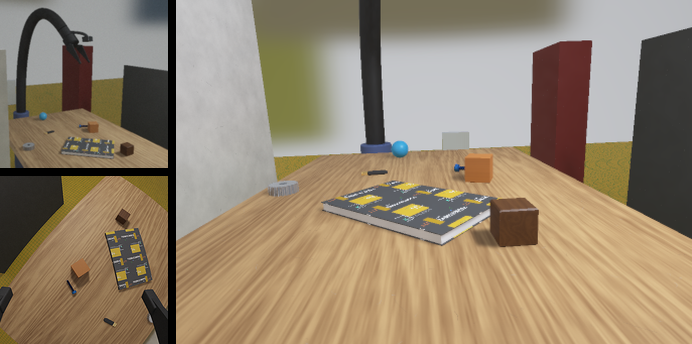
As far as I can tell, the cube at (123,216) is 44 cm from the camera.
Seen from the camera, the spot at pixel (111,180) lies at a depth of 51 cm.
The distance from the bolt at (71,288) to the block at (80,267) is 7 cm.
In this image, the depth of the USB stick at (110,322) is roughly 40 cm.
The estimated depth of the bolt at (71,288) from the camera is 41 cm.
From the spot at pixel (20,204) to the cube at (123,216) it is 58 cm.
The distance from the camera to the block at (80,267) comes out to 39 cm.
